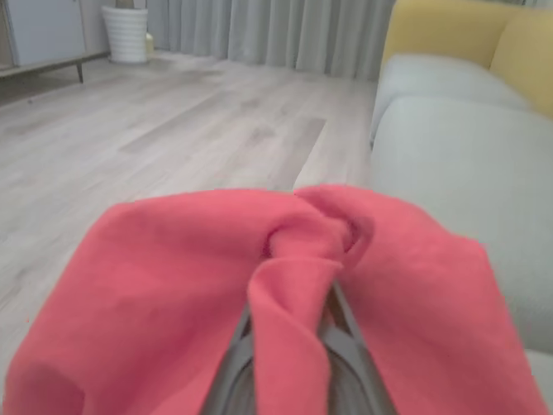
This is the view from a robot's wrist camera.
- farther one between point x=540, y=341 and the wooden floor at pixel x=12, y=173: The wooden floor at pixel x=12, y=173
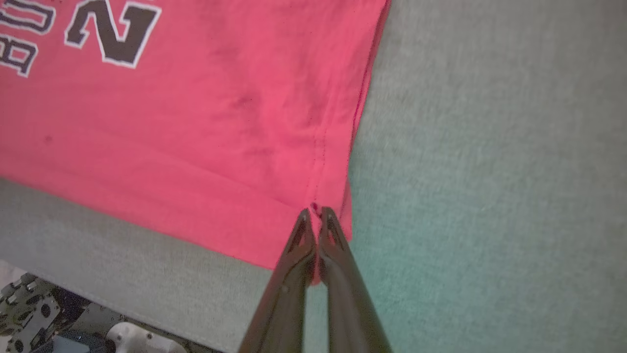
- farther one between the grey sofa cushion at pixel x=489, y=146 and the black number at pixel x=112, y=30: The black number
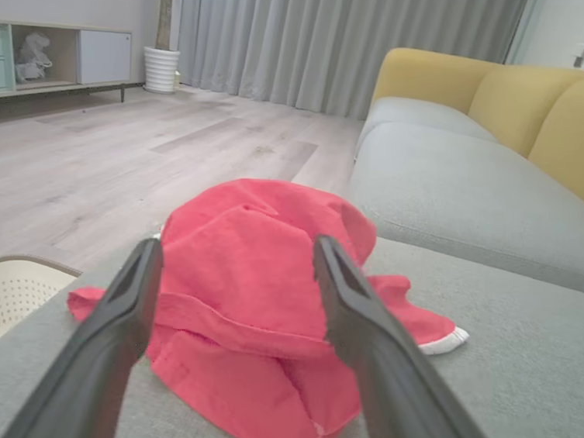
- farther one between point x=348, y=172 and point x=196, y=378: Point x=348, y=172
